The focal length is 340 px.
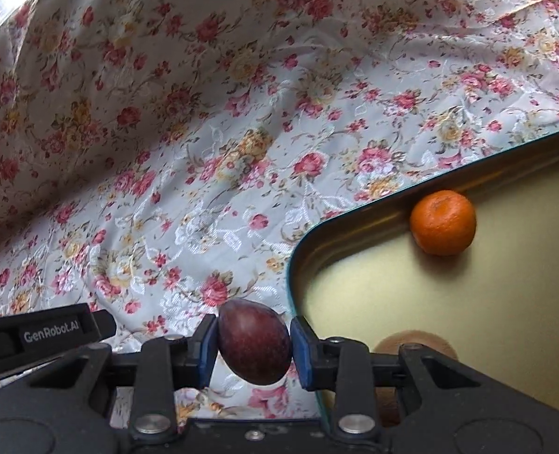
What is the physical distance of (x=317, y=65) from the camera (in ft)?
0.98

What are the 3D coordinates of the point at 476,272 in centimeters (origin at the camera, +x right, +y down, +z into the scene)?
(12.9, 2.8, 20.1)

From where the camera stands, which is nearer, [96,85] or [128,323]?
[128,323]

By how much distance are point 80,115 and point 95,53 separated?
0.216 ft

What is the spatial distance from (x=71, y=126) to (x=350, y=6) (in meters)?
0.30

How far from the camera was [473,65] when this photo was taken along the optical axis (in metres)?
0.29

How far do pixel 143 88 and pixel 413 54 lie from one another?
0.889 feet

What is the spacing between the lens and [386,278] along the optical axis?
0.22 meters

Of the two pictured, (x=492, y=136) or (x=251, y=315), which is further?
(x=492, y=136)

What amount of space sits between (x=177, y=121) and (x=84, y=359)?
284 millimetres

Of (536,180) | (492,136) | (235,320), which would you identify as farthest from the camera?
(492,136)

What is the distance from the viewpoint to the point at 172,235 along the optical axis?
0.27m

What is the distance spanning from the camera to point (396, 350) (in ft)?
0.52

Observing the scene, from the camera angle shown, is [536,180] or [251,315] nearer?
[251,315]

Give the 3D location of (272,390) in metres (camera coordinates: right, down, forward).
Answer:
(-0.003, 0.101, 0.199)

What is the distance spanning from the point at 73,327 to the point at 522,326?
248mm

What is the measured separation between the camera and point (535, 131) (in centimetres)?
23.0

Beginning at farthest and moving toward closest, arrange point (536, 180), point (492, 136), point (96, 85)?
point (96, 85), point (492, 136), point (536, 180)

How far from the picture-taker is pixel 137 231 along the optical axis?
28.0cm

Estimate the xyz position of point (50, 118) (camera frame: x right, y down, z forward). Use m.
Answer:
(-0.220, -0.108, 0.273)

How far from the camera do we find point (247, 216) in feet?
0.87

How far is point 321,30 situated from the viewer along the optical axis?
0.29 meters

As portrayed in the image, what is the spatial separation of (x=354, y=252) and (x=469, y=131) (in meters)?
0.15
